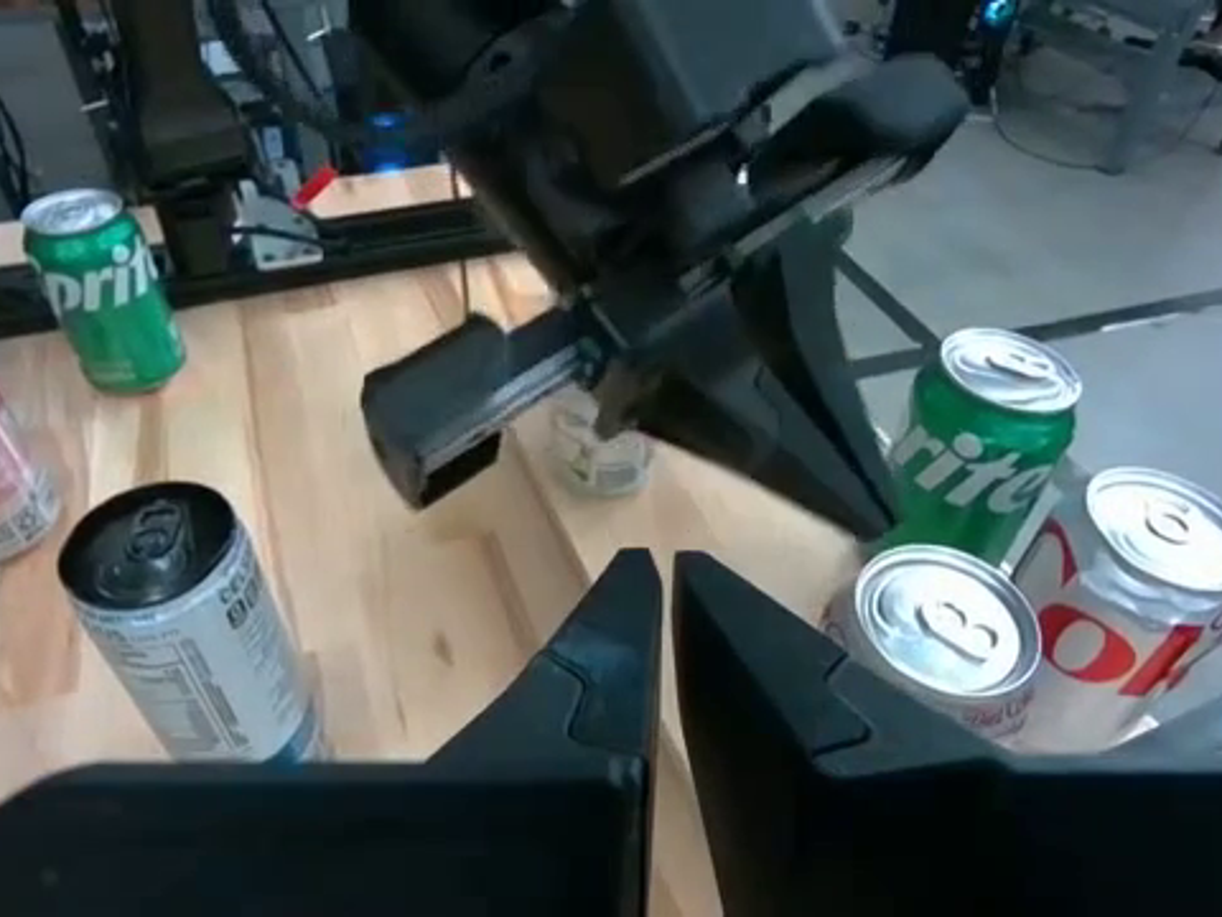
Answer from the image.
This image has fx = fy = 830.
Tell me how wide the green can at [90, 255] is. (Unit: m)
0.065 m.

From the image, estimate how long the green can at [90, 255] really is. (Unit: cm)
13.3 cm.

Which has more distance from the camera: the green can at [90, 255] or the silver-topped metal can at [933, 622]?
The green can.

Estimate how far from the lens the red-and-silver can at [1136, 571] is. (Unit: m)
0.261 m.

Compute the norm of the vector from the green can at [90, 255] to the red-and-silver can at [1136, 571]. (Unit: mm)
552 mm.

